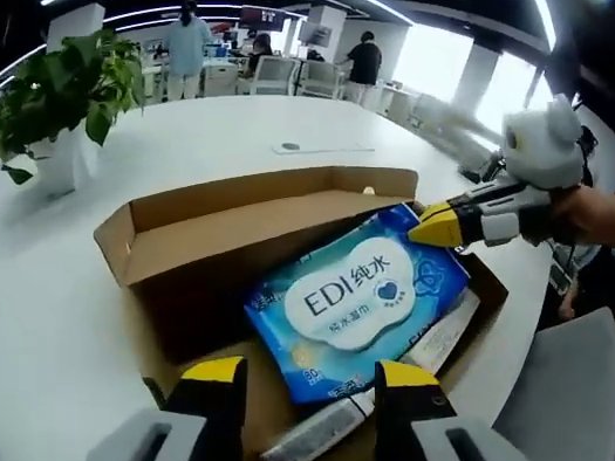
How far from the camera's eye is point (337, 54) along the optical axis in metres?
4.577

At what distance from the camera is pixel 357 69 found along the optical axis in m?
2.716

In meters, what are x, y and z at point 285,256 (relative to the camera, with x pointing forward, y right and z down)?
(0.195, -0.018, 0.021)

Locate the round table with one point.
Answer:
(31, 305)

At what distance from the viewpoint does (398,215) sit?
0.215 meters

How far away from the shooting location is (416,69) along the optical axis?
3845 mm

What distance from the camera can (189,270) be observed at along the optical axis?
0.148 meters

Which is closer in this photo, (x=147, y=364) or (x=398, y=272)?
(x=147, y=364)

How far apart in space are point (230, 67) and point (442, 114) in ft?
11.197

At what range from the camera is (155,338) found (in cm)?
13.6

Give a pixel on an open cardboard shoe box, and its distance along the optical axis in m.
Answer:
(218, 249), 0.163 m

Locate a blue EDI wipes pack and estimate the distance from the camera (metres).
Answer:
(359, 300), 0.173 metres

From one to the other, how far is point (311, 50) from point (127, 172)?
3.368 metres

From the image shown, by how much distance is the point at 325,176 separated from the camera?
1.239 ft

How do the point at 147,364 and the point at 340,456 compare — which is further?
the point at 340,456

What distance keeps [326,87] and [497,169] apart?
262.3cm

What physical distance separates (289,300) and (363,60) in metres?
3.423

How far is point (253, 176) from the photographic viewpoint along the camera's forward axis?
31.2 cm

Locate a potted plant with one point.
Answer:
(48, 89)

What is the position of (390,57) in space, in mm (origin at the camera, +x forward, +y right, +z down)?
(4077, 1718, -3702)

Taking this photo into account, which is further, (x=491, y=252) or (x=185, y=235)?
(x=491, y=252)
